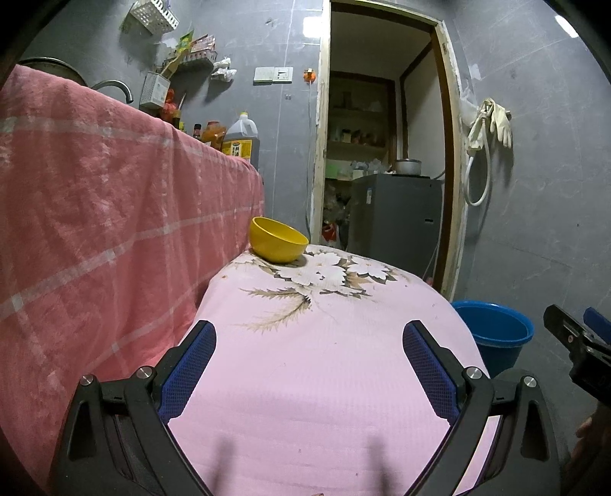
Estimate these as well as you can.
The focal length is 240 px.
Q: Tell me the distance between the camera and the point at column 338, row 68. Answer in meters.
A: 1.791m
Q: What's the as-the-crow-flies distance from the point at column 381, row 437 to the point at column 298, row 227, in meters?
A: 0.876m
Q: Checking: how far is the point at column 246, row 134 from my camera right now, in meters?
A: 0.748m
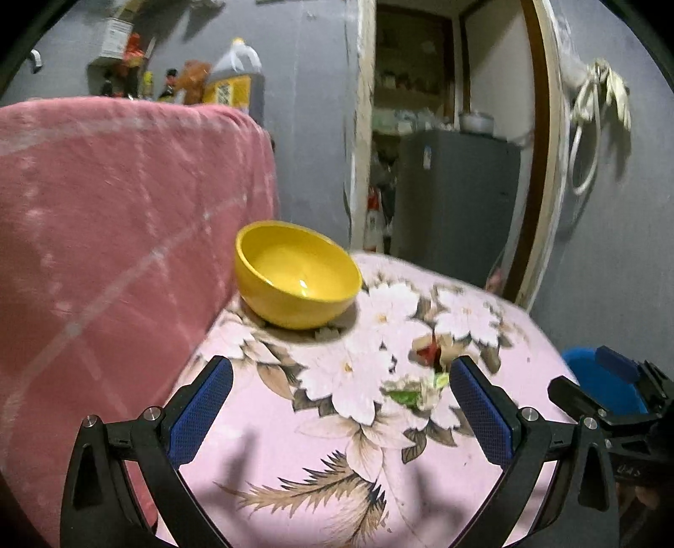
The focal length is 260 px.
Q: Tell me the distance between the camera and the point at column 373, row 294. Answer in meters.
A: 0.331m
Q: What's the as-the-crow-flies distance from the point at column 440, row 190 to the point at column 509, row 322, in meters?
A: 0.836m
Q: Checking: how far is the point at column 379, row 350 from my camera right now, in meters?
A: 0.262m
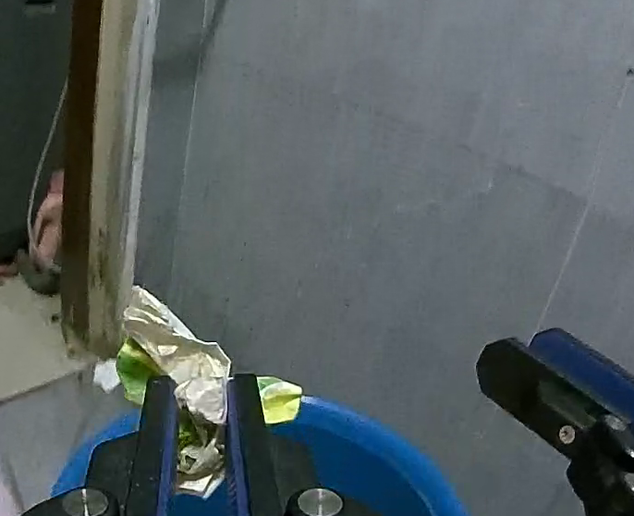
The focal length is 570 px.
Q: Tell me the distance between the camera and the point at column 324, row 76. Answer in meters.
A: 0.702m
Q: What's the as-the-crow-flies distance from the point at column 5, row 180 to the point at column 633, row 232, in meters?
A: 1.106m
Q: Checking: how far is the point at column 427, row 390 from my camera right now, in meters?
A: 0.723m
